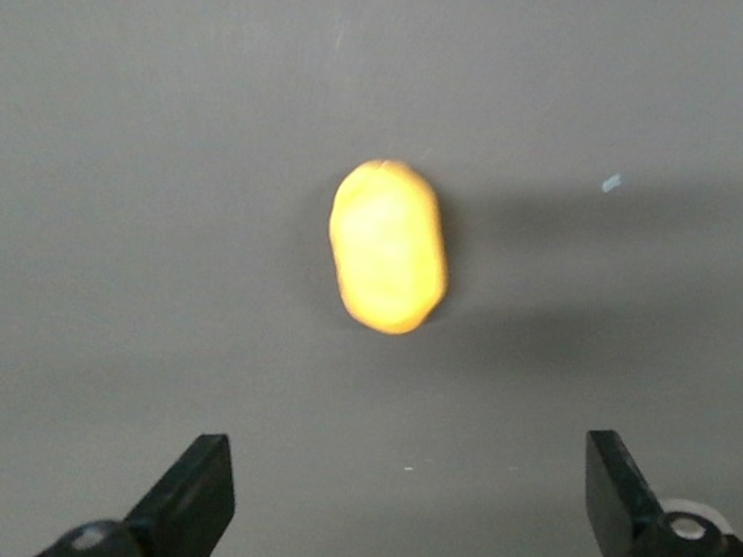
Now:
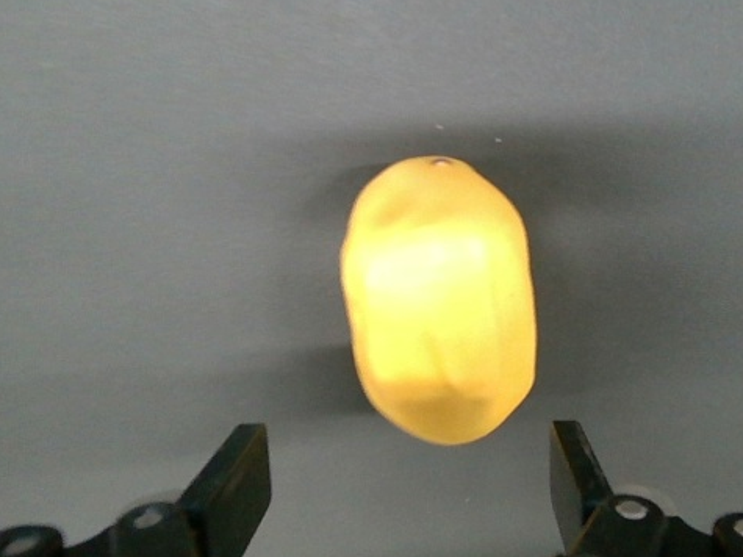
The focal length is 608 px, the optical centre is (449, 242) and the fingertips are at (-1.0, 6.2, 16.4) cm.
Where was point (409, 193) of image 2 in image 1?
[366, 179]
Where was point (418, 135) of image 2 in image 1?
[378, 150]
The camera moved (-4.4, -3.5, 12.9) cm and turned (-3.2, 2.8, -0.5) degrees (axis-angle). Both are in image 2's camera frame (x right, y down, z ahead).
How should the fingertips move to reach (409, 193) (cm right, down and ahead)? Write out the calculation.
In image 1: (366, 179)
Lens distortion: small
With the camera's turn undone = (366, 179) rotated by (3.2, -2.8, 0.5) degrees = (335, 143)
Parallax in x = 335 - 409 = -74 px
Pixels from centre = 335 - 449 = -114 px
Depth = (focal length * move right - pixels from centre * move ahead) / parallax = (608 * (-4.4) - (-114) * 12.9) / (-74) = (-2675.2 - (-1470.6)) / (-74) = -1204.6 / (-74) = 16.3 cm
Right of the camera = (x - centre x) * depth / focal length = (409 - 449) * 16.3 / 608 = -1.1 cm
Down from the camera = (y - centre y) * depth / focal length = (193 - 242) * 16.3 / 608 = -1.3 cm
Offset = (right, down, depth) - fingertips = (-1.1, -1.3, 16.3) - (-1.0, 6.2, 16.4) = (-0.1, -7.5, -0.1) cm
Between the fingers? no
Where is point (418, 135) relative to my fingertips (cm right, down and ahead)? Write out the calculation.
In image 1: (378, 150)
Lens distortion: small
With the camera's turn undone = (378, 150) rotated by (3.2, -2.8, 0.5) degrees = (348, 113)
Parallax in x = 348 - 418 = -70 px
Pixels from centre = 348 - 449 = -101 px
Depth = (focal length * move right - pixels from centre * move ahead) / parallax = (608 * (-4.4) - (-101) * 12.9) / (-70) = (-2675.2 - (-1302.9)) / (-70) = -1372.3 / (-70) = 19.6 cm
Right of the camera = (x - centre x) * depth / focal length = (418 - 449) * 19.6 / 608 = -1.0 cm
Down from the camera = (y - centre y) * depth / focal length = (135 - 242) * 19.6 / 608 = -3.4 cm
Offset = (right, down, depth) - fingertips = (-1.0, -3.4, 19.6) - (-1.0, 6.2, 16.4) = (0.0, -9.6, 3.2) cm
Between the fingers? no
